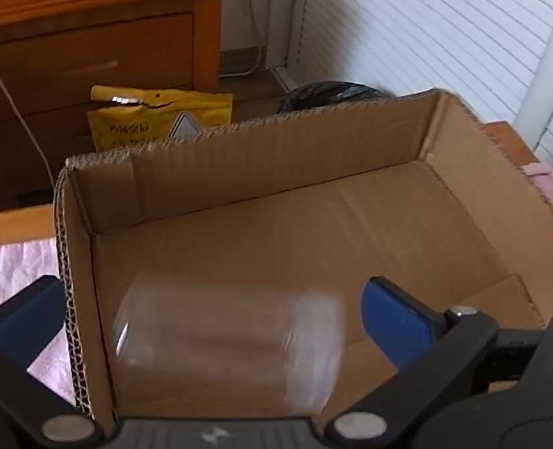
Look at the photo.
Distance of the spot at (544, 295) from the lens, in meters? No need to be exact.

Roughly 0.26 meters from the viewpoint.

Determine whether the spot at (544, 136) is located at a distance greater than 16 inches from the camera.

Yes

